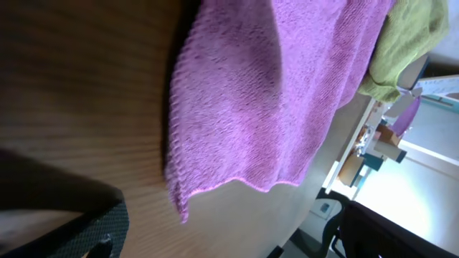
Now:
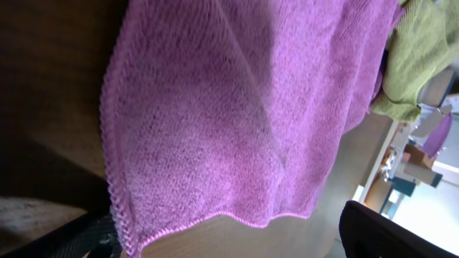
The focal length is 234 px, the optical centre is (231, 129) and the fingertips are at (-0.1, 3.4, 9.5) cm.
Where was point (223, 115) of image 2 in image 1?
[255, 91]
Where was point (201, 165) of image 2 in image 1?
[230, 135]
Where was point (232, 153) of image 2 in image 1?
[255, 124]
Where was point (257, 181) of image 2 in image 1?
[271, 150]
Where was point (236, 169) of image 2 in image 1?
[254, 139]
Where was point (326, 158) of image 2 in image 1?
[320, 132]
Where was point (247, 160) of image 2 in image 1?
[267, 131]
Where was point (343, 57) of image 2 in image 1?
[344, 41]
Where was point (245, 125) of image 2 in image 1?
[272, 101]
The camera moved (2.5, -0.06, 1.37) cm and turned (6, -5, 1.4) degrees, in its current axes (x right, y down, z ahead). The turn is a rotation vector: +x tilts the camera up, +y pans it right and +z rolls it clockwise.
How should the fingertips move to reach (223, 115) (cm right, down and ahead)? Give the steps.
Match in image 1: (255, 91)
Lens distortion: small
Without the rotation = (255, 91) rotated by (-6, 5, -1.4) degrees = (275, 115)
Parallax in x = 275 − 223 = 52 px
Pixels from centre = 275 − 231 = 44 px
Depth = (focal length × move right − pixels from centre × move ahead) / parallax = (234 × 2.5 − 44 × 1.37) / 52 = (585 − 60.28) / 52 = 524.72 / 52 = 10.1 cm
Right of the camera = (x − centre x) × depth / focal length = (223 − 231) × 10.1 / 234 = -0.3 cm
Down from the camera = (y − centre y) × depth / focal length = (115 − 129) × 10.1 / 234 = -0.6 cm
From the fingertips = (right, down, depth) − fingertips = (-0.3, -0.6, 10.1) − (-0.1, 3.4, 9.5) = (-0.2, -4.0, 0.6) cm
Would closing now pinch that exact spot? no
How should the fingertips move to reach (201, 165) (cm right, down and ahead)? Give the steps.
Match in image 1: (230, 135)
Lens distortion: small
Without the rotation = (230, 135) rotated by (-6, 5, -1.4) degrees = (251, 160)
Parallax in x = 251 − 201 = 50 px
Pixels from centre = 251 − 231 = 20 px
Depth = (focal length × move right − pixels from centre × move ahead) / parallax = (234 × 2.5 − 20 × 1.37) / 50 = (585 − 27.4) / 50 = 557.6 / 50 = 11.2 cm
Right of the camera = (x − centre x) × depth / focal length = (201 − 231) × 11.2 / 234 = -1.4 cm
Down from the camera = (y − centre y) × depth / focal length = (165 − 129) × 11.2 / 234 = 1.7 cm
From the fingertips = (right, down, depth) − fingertips = (-1.4, 1.7, 11.2) − (-0.1, 3.4, 9.5) = (-1.3, -1.7, 1.7) cm
Would closing now pinch that exact spot? no
